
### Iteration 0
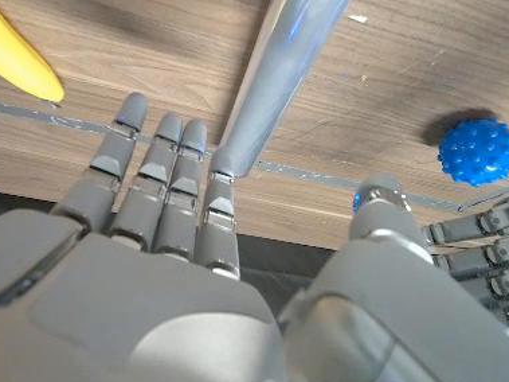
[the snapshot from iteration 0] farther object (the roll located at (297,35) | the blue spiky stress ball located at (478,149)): the blue spiky stress ball

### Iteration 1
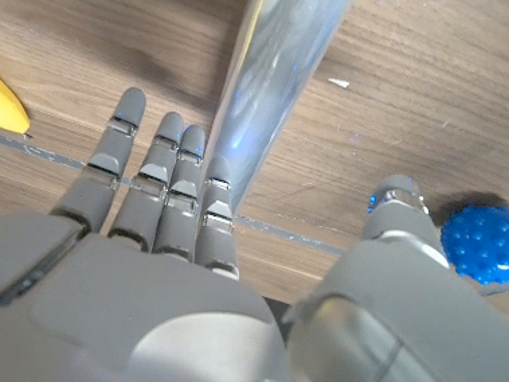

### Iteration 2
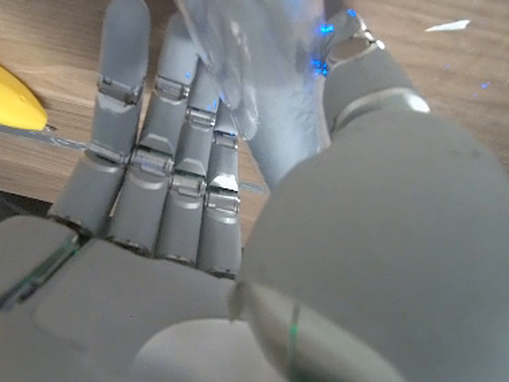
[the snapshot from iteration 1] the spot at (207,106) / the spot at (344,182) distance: 135 mm
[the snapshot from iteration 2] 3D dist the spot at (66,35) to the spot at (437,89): 168 mm
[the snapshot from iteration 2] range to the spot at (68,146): 229 mm
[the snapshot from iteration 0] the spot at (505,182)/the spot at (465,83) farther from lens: the spot at (505,182)
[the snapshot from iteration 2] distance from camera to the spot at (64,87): 164 mm
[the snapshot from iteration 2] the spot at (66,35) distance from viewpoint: 130 mm
